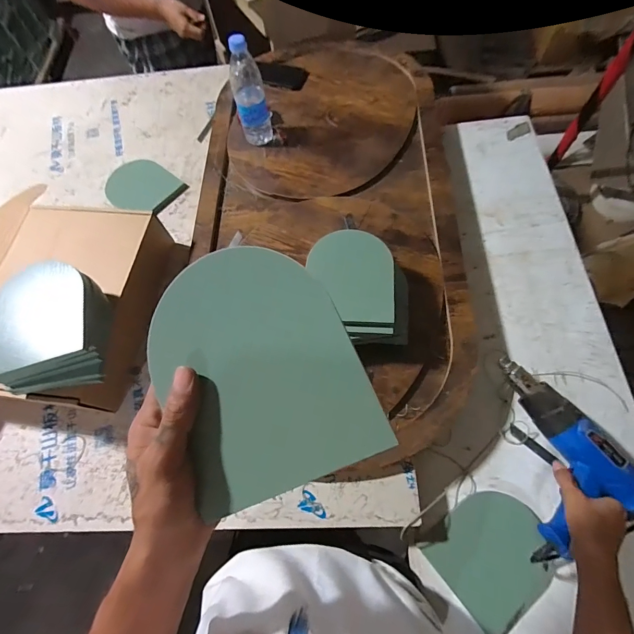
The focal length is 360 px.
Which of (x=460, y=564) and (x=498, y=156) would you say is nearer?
(x=460, y=564)

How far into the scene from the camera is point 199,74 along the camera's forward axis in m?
1.016

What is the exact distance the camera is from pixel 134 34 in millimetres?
1138

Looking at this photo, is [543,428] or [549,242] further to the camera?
[549,242]

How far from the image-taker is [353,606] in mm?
361

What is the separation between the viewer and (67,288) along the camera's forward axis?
0.543m

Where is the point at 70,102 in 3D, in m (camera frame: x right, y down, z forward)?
(-0.688, -0.597, 1.003)

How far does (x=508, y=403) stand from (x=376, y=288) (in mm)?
334

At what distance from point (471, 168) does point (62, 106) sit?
3.651 ft

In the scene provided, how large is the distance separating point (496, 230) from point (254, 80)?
0.613 meters

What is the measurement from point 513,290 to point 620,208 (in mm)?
1278

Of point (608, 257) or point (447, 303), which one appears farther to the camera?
point (608, 257)

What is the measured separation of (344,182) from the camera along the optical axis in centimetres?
78.8

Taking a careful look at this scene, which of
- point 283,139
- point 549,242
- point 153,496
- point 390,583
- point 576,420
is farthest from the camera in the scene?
point 283,139

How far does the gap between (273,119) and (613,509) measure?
96.4 centimetres

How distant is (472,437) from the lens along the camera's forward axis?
648 mm

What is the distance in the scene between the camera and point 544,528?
1.714ft

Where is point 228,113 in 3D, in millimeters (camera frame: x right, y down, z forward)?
(-224, -511, 906)

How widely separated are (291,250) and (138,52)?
3.262 feet

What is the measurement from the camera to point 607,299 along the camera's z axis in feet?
4.706

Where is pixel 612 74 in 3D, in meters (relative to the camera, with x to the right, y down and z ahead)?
(0.842, -0.690, 1.026)

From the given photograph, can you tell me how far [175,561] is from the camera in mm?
245

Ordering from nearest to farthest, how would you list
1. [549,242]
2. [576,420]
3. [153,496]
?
1. [153,496]
2. [576,420]
3. [549,242]
